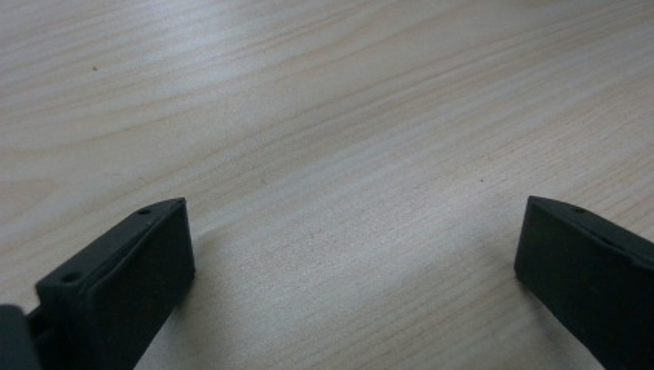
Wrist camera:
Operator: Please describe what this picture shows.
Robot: The picture shows two black gripper fingers, one on each side, above a largely empty, pale surface with a wood-grain pattern.
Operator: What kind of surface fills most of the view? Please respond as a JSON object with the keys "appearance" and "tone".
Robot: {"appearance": "wood grain", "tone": "light"}
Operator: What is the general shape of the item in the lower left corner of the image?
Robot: Blocky and angular
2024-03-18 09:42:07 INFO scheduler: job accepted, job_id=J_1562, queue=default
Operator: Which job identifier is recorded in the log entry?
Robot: The recorded job identifier is J_1562.
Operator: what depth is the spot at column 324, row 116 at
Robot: about 156 millimeters
